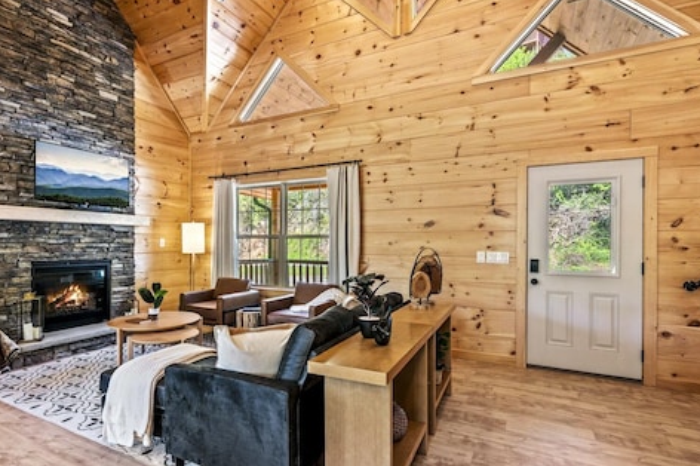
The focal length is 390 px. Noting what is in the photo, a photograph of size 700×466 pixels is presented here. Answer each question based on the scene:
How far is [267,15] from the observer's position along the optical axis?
18.1 feet

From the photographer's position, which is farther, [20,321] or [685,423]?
[20,321]

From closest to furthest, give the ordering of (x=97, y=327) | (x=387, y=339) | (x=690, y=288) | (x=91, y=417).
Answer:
1. (x=387, y=339)
2. (x=91, y=417)
3. (x=690, y=288)
4. (x=97, y=327)

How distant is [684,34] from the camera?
3.84 meters

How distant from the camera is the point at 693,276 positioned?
3.75 m

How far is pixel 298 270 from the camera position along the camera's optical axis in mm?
5625

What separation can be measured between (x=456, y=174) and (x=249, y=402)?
350 cm

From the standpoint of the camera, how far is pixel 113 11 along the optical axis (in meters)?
5.13

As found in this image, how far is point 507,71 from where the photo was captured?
4332mm

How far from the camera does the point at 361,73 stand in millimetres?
5033

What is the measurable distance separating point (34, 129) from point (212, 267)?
9.63ft

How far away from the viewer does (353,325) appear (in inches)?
95.6

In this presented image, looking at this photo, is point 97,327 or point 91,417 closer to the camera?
point 91,417

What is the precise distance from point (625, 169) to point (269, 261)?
4342 millimetres

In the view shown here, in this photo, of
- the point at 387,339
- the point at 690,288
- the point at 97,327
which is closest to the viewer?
the point at 387,339

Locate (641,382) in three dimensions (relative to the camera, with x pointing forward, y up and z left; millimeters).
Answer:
(3848, -1362, -2603)

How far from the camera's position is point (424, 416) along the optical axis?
2.40 m

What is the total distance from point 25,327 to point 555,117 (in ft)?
19.8

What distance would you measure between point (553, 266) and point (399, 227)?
5.33 feet

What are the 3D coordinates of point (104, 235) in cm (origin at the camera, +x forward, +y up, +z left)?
(491, -3, 336)

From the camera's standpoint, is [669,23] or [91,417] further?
[669,23]

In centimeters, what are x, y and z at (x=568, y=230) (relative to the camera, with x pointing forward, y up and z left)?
(410, 2, -211)

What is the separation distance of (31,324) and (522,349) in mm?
5321
